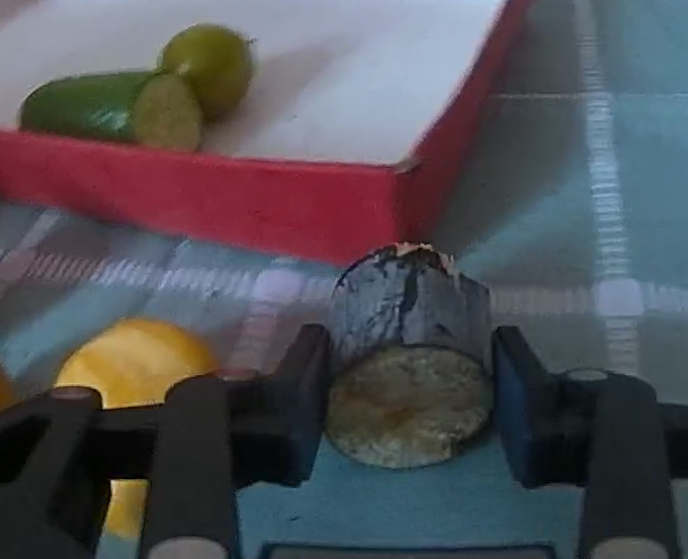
For point (465, 360) versus point (293, 269), the deeper object is point (293, 269).
In this image, the depth of point (156, 120) is roughly 22.9 cm.
The estimated distance from point (354, 199) to point (660, 363) is 8.3 cm.
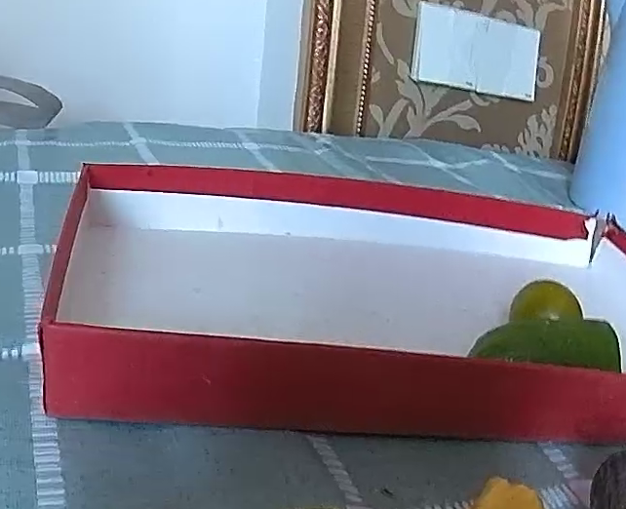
For point (511, 84) versus point (598, 249), the deeper object is point (511, 84).
In this image, the depth of point (130, 267) is roughly 32.7 cm.
The estimated distance from point (598, 249) to point (378, 35) is 39.8 cm.
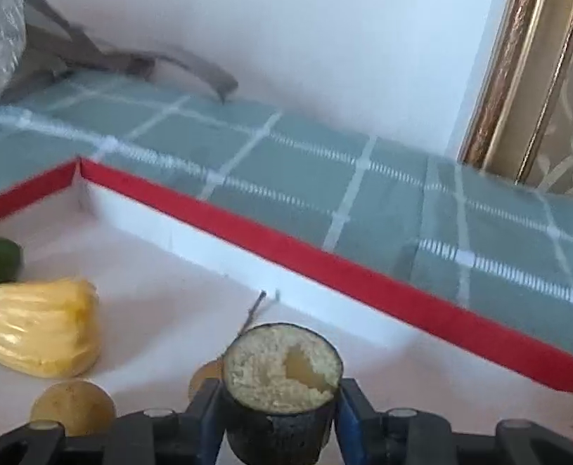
For point (65, 215) versus point (381, 89), the deeper object is point (381, 89).
In this image, the depth of point (197, 110) is roughly 47.3 cm.
The estimated distance from point (96, 423) to point (381, 89) is 56.9 cm.
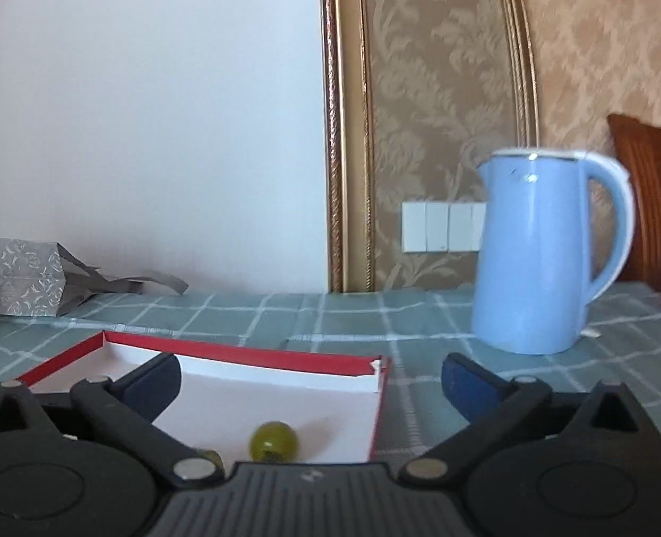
For point (521, 276) versus point (330, 176), the deeper object is point (330, 176).
In this image, the depth of point (379, 16) is roughly 61.1 cm.
The estimated distance from point (620, 184) to point (379, 16) is 51.0 cm.
